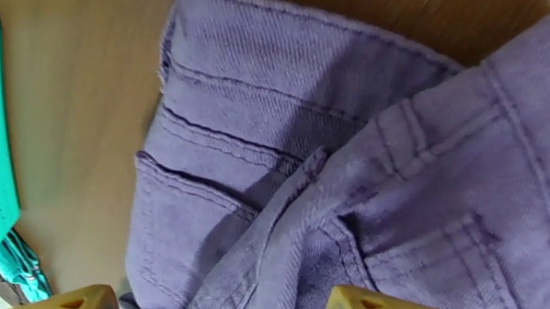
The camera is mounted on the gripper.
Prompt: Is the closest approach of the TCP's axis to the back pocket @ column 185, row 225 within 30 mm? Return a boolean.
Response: False

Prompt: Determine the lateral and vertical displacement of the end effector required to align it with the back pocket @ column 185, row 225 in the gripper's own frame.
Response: Left by 27 mm, down by 58 mm.

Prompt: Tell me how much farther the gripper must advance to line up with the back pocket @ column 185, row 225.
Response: Approximately 83 mm.

